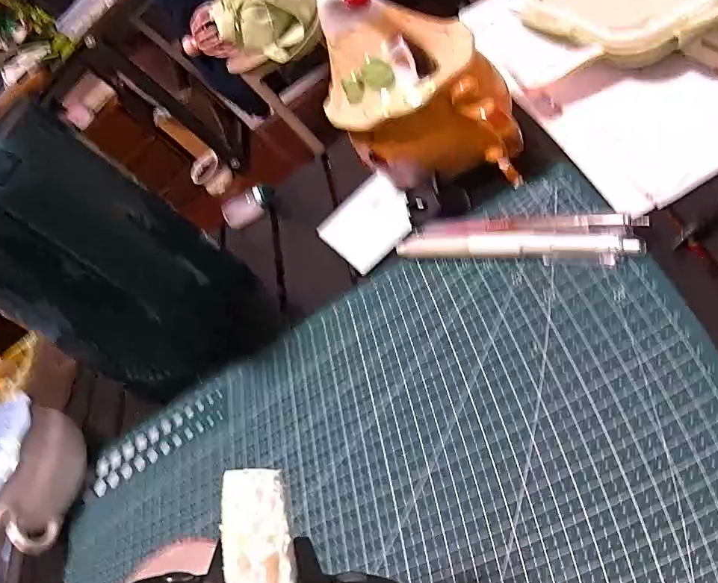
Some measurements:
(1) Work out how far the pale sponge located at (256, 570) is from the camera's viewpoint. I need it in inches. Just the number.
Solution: 3.6
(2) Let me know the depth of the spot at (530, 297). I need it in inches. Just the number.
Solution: 10.7
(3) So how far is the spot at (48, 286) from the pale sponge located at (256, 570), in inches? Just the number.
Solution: 12.4
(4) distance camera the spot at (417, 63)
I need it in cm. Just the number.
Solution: 29.4
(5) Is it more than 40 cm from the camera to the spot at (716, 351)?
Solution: no
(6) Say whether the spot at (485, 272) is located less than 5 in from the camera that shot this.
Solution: no
